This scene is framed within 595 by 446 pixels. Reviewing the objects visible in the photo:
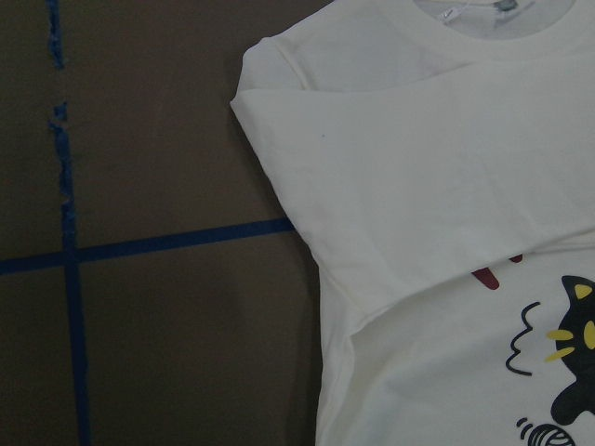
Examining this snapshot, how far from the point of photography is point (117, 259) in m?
0.29

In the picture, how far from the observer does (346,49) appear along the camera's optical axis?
1.082 feet

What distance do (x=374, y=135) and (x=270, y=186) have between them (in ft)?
0.28

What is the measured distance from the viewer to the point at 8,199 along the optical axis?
0.30 m

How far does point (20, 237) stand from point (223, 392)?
0.17 metres

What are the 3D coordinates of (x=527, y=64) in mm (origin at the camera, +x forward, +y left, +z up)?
(333, -177, 124)

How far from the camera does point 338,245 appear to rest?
0.941ft

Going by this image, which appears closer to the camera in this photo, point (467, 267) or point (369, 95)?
point (467, 267)

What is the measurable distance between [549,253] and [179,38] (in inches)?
12.21

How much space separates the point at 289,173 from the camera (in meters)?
0.30

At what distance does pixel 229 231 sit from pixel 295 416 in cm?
12.8

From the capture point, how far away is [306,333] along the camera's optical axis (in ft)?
0.94

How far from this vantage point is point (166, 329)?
0.28 metres

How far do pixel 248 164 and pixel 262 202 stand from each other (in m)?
0.03

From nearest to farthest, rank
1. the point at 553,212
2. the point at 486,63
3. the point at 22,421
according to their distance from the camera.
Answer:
the point at 22,421 → the point at 553,212 → the point at 486,63

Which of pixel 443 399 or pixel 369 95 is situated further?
pixel 369 95

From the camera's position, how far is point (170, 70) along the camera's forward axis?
32.2 centimetres

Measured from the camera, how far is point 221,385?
0.910ft

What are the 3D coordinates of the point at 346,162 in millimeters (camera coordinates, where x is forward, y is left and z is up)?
(304, -34, 45)

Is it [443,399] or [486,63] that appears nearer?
[443,399]

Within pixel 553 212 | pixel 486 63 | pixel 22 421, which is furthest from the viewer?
pixel 486 63

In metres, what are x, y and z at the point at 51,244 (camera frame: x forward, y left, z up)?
(0.292, 0.166, -0.013)

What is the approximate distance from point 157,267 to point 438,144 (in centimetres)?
21.6
